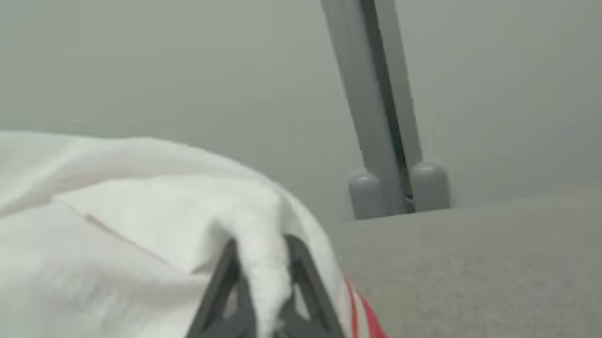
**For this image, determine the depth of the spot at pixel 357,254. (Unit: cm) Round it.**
31 cm

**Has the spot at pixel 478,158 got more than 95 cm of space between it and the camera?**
nope

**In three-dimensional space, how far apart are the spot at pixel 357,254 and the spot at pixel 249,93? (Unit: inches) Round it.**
13 in

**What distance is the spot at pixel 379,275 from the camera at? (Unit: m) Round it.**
0.29 m

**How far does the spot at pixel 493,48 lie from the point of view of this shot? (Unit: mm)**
530 mm

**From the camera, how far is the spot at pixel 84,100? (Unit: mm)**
648 mm

